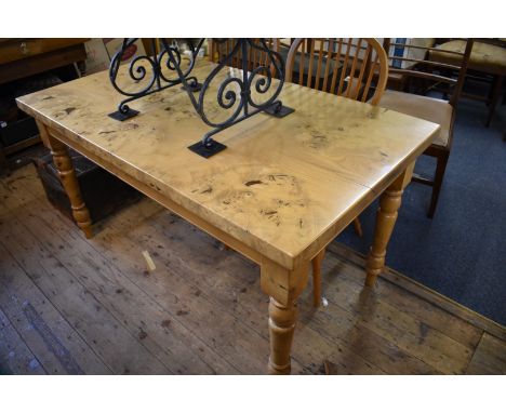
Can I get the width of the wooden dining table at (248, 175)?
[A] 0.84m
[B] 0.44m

[A]

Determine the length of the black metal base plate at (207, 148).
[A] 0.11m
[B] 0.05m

[A]

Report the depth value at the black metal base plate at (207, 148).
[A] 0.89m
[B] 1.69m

[B]

